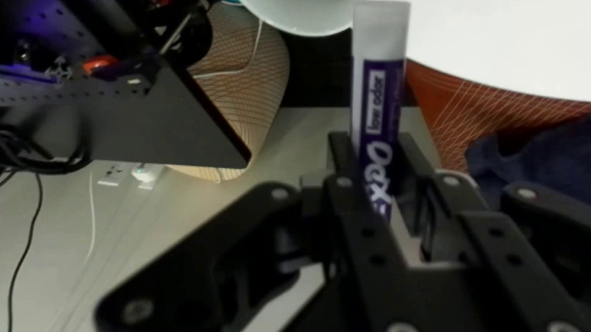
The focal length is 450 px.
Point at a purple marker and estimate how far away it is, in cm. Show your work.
Location: (380, 21)
Edges: (351, 107), (399, 111)
Apparent size = √((399 − 351)² + (111 − 107)²) = 48 px
Physical size ≈ 1.6 cm
Depth = focal length × physical size ÷ apparent size = 450 × 1.6 ÷ 48 = 15.0 cm
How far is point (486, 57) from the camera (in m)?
0.374
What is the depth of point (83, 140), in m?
0.647
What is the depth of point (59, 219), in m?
1.692
